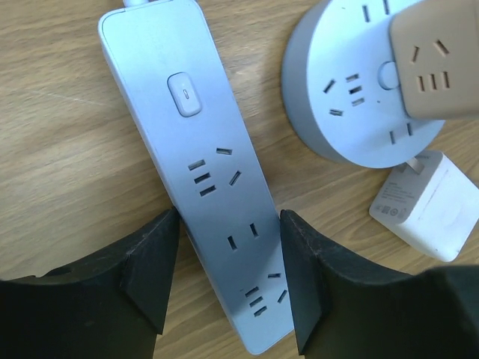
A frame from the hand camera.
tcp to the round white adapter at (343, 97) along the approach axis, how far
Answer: 4.6 cm.
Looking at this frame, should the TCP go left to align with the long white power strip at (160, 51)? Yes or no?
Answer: Yes.
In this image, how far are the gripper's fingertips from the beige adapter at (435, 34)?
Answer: 12.3 cm.
